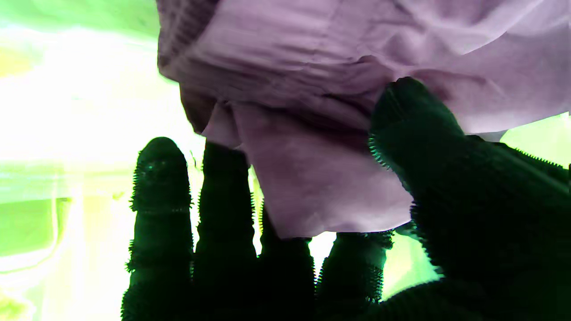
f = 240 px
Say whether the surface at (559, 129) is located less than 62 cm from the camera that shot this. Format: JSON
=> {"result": true}
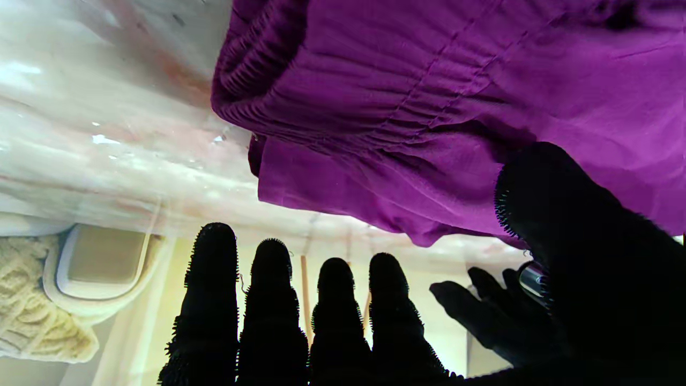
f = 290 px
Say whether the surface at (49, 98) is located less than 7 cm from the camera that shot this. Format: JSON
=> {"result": false}
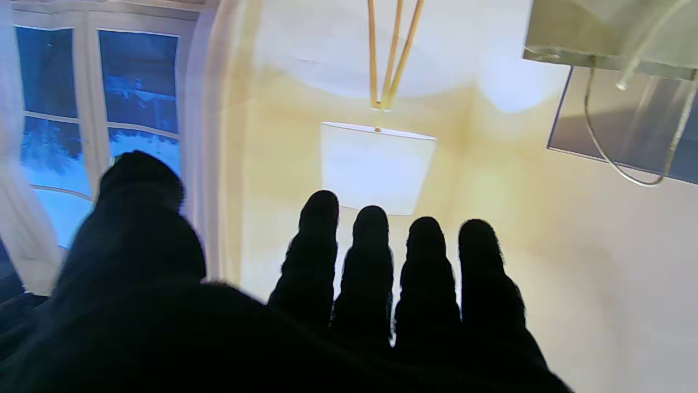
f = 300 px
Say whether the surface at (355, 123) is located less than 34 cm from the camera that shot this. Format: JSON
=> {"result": false}
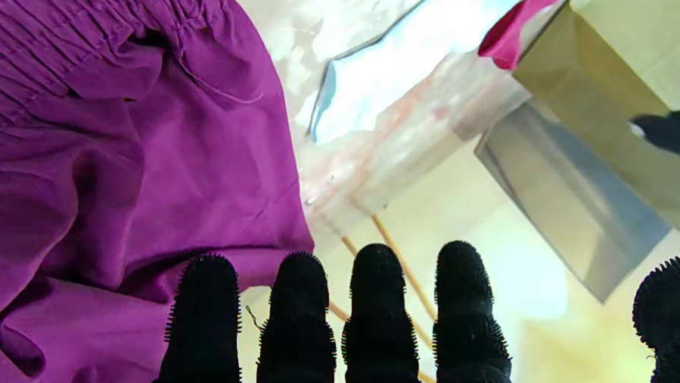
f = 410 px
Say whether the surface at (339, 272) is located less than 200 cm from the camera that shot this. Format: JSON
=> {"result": true}
